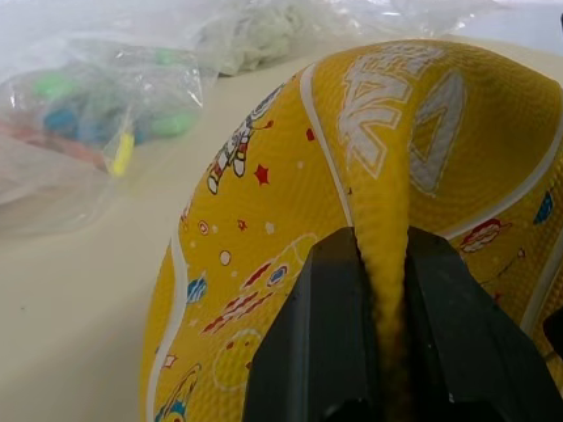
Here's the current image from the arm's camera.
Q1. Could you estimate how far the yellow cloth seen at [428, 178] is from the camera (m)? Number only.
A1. 0.111

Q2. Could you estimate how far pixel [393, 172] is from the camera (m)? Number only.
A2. 0.081

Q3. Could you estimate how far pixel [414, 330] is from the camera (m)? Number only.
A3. 0.067

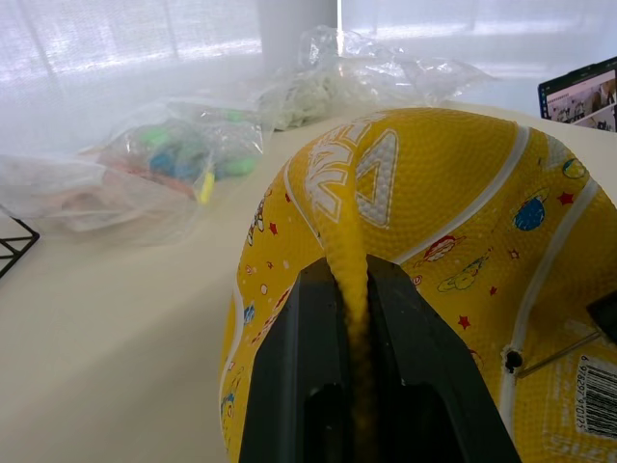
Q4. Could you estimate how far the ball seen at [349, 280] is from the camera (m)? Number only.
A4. 0.074

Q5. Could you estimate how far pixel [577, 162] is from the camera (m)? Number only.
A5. 0.134

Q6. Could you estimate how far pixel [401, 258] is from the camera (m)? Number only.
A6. 0.114

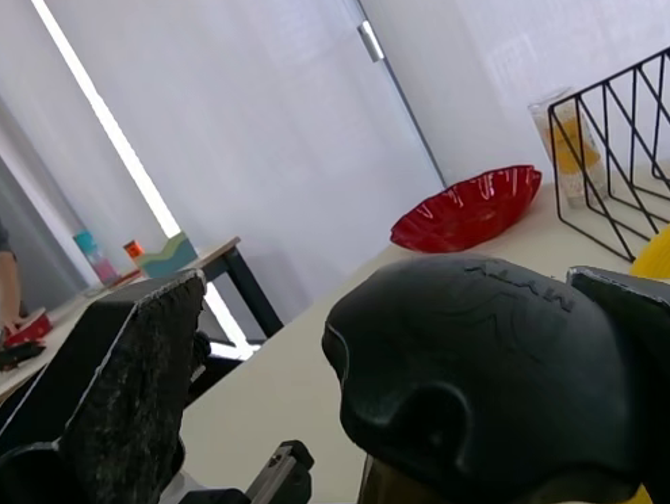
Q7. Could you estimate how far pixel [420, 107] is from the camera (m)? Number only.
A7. 1.012

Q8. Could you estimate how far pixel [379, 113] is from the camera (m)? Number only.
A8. 1.090

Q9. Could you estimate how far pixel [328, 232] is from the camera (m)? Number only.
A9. 1.396

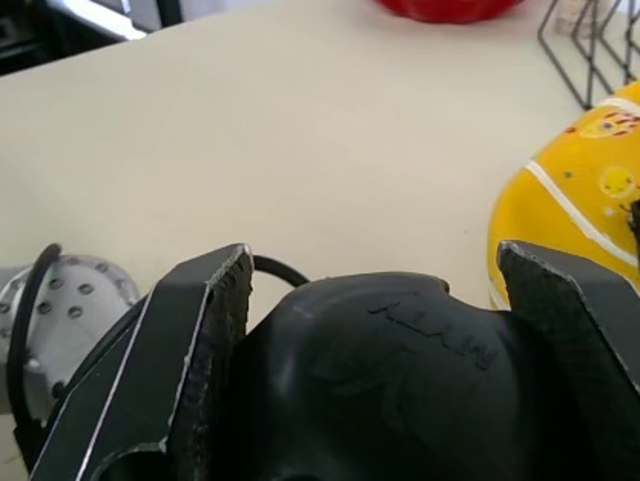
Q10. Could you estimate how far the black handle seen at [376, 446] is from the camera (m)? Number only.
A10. 0.066

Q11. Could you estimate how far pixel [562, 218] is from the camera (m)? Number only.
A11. 0.241

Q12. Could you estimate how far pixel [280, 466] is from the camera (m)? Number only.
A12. 0.066

